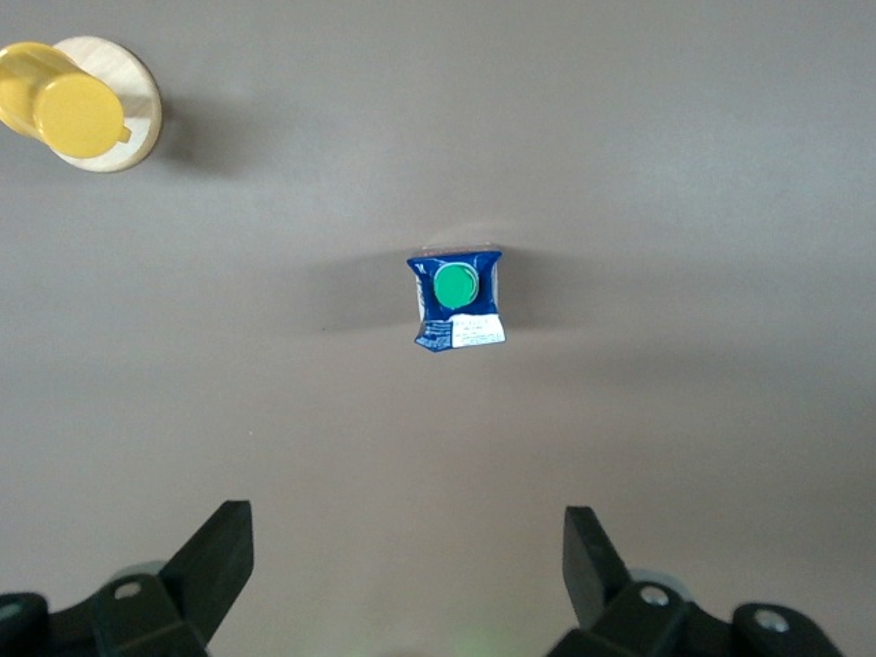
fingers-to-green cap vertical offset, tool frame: 8.4 cm up.
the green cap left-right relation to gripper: Right.
